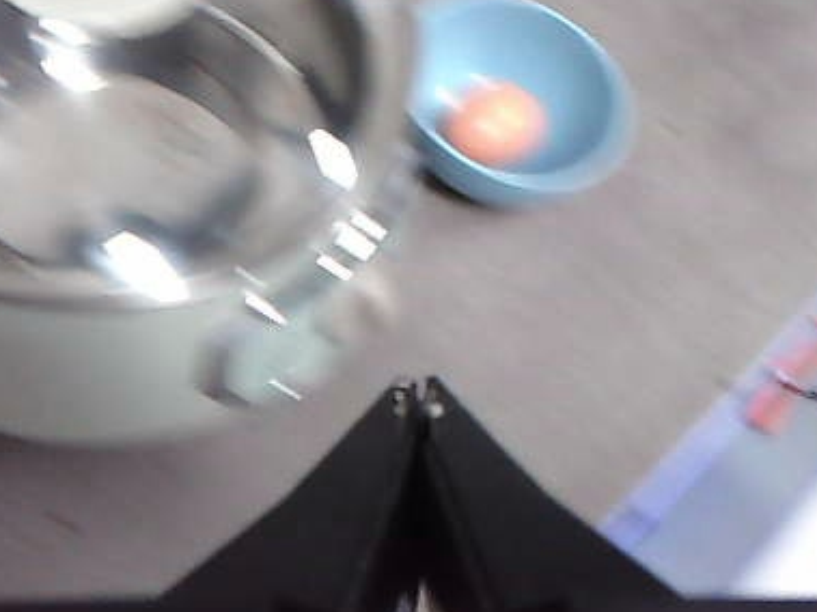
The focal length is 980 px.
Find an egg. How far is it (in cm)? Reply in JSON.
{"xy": [499, 123], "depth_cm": 51.2}
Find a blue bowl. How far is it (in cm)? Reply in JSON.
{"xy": [479, 33], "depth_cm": 53.6}
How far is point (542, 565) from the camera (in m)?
0.083
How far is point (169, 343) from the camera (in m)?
0.326
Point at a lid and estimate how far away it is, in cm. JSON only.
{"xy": [121, 102], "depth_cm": 44.6}
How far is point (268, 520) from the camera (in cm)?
9.2
